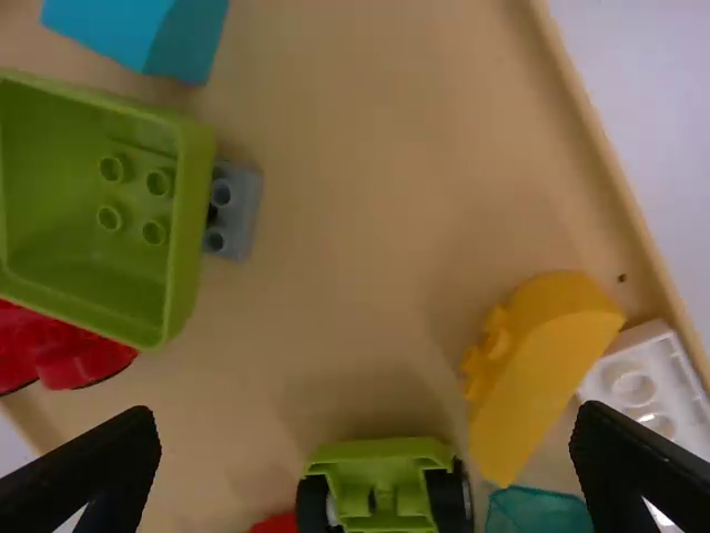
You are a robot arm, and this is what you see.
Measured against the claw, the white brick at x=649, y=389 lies right.
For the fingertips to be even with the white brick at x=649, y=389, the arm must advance 3.1 cm.
